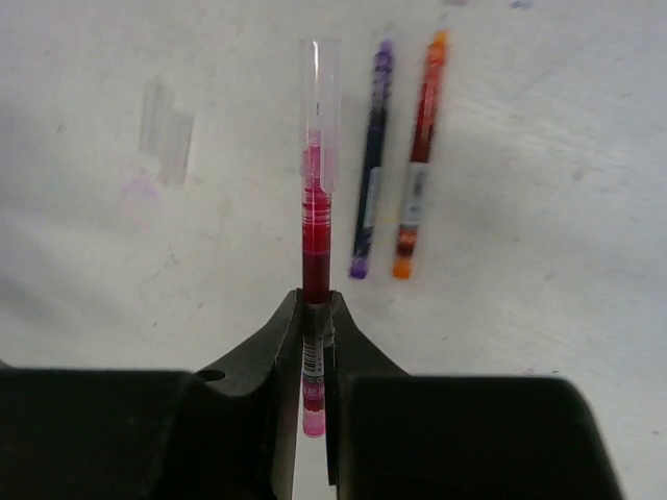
Q: What is the depth value of the spot at pixel (x=410, y=195) (cm)?
A: 19.9 centimeters
Q: What is the depth value of the spot at pixel (x=115, y=414) (cm)?
A: 3.3 centimeters
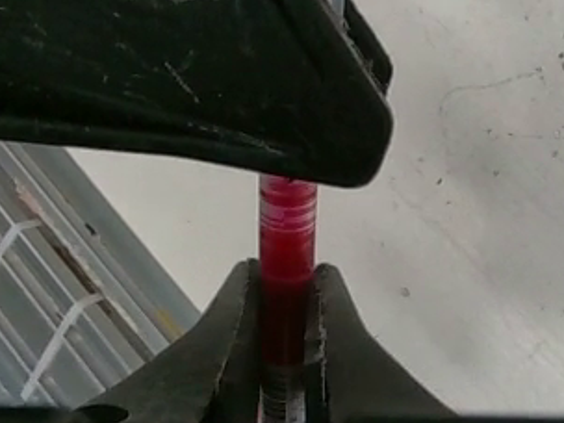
Q: What is the depth value of the spot at pixel (x=403, y=28) (cm)?
A: 22.7 centimeters
Q: What is the depth value of the spot at pixel (x=307, y=217) (cm)?
A: 12.9 centimeters
